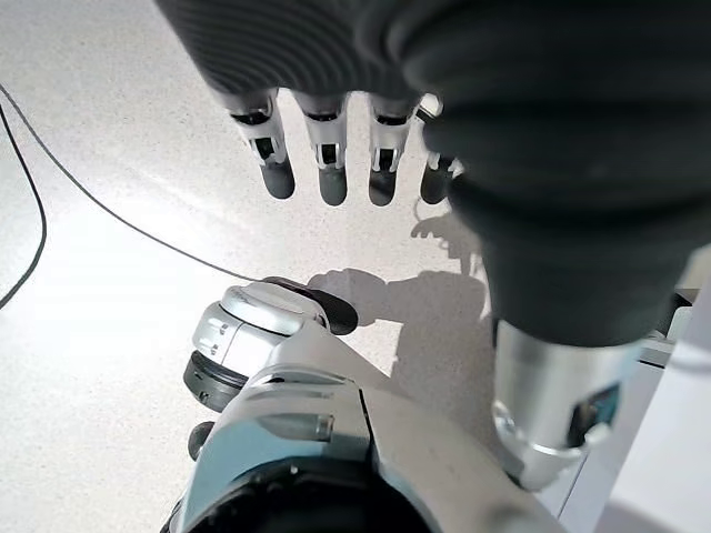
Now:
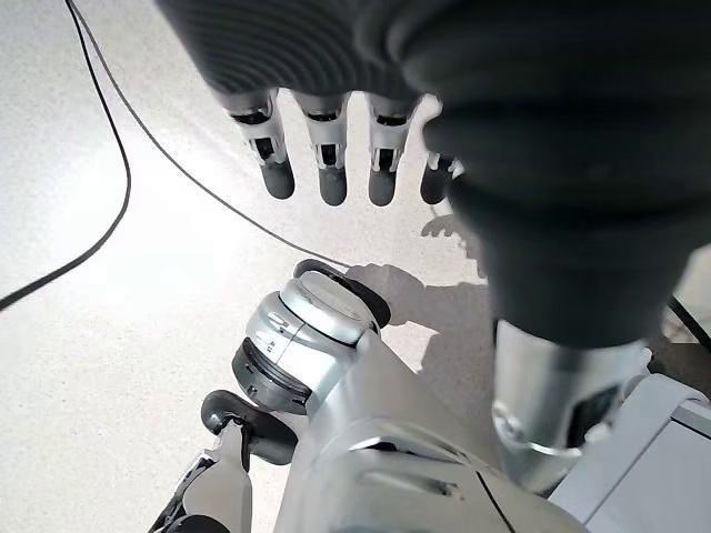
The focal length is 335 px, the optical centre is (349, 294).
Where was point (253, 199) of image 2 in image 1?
[200, 229]
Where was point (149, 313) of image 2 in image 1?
[116, 361]
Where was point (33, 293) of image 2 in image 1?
out of view
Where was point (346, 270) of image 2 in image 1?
[307, 281]
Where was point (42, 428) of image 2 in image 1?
[25, 500]
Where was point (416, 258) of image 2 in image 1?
[372, 258]
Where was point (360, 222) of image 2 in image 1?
[312, 233]
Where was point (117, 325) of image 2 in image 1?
[85, 379]
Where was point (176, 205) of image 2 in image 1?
[126, 249]
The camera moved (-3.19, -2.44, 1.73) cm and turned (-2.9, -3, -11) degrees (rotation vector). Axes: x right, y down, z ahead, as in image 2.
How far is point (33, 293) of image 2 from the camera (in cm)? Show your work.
In image 1: out of view, so can't triangulate
Depth by eye ≈ 58.6 cm
